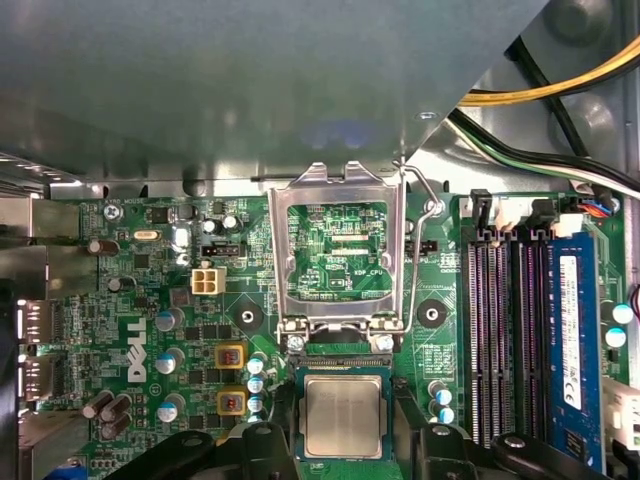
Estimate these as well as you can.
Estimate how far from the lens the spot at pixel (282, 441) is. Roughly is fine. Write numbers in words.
Four inches

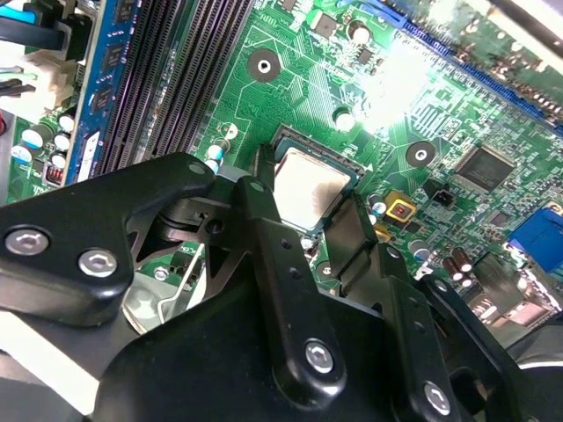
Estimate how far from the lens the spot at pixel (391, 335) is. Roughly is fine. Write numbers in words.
Three inches

